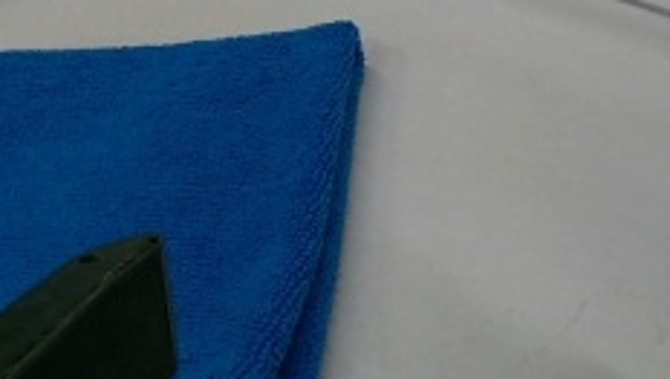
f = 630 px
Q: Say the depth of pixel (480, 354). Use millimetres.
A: 145 mm
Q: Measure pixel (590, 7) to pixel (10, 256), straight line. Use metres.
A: 0.203 m
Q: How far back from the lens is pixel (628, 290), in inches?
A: 5.7 in
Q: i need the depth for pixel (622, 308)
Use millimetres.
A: 142 mm
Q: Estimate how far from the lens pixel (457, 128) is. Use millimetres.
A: 193 mm
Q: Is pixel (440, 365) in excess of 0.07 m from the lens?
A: yes
